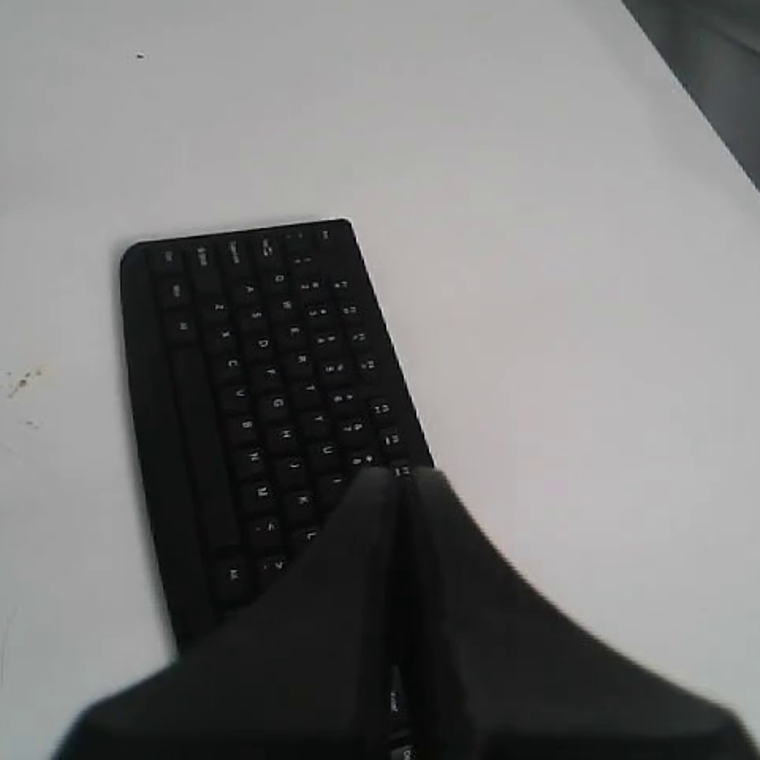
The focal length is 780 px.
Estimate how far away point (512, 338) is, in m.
0.493
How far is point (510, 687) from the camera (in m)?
0.060
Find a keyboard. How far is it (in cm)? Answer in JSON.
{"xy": [269, 391], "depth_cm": 42.7}
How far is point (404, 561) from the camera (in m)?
0.100
